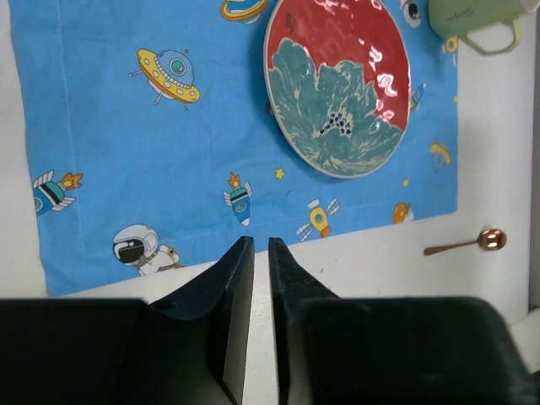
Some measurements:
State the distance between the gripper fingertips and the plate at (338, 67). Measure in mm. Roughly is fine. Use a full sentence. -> From the fingertips, the distance to the plate comes to 290 millimeters.
